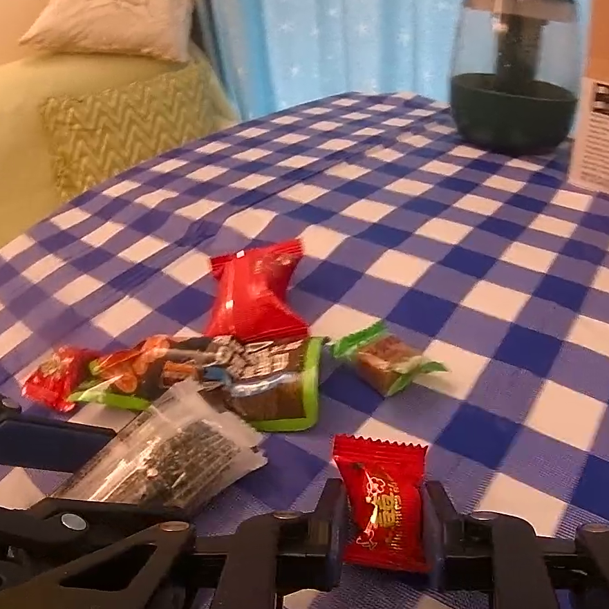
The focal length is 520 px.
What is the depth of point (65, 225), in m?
0.34
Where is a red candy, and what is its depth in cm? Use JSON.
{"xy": [251, 310], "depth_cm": 22.4}
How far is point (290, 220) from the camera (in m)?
0.33
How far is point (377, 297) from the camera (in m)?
0.26
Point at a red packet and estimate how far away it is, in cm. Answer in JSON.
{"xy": [382, 475], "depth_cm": 14.2}
